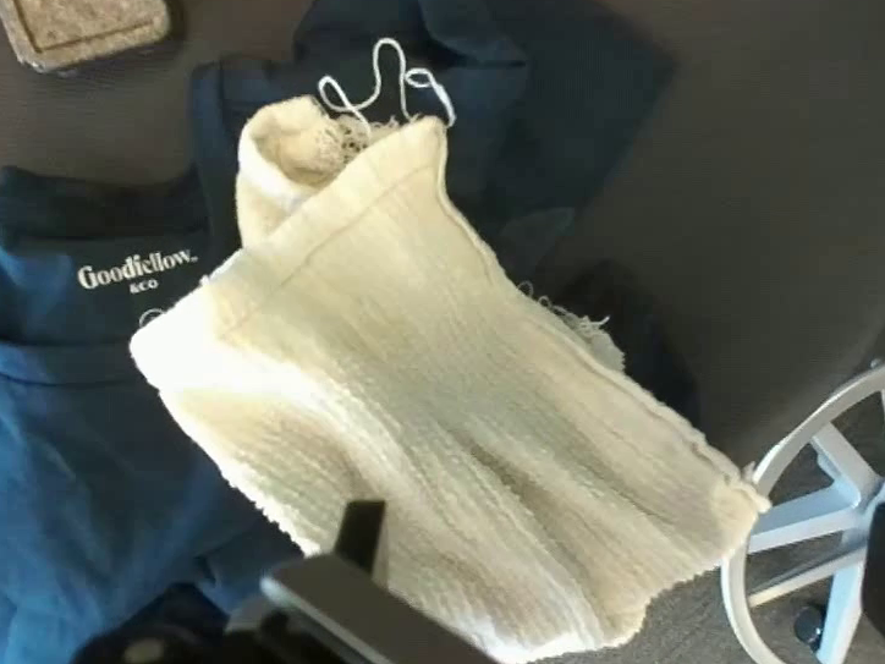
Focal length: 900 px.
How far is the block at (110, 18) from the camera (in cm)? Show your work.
True size ≈ 5.1 cm
Edges: (0, 18), (172, 18)
Apparent size = 172 − 0 = 172 px
Depth = focal length × true size / apparent size = 900 × 5.1 / 172 = 26.7 cm
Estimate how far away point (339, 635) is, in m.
0.105
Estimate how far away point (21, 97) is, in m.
0.296
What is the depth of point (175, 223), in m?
0.313
